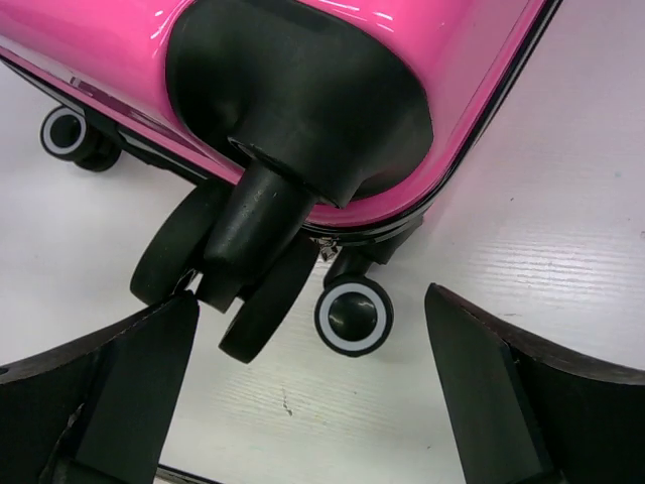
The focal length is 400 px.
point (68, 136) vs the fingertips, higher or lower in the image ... higher
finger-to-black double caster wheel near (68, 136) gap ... 0.369 metres
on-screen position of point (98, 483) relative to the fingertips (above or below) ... below
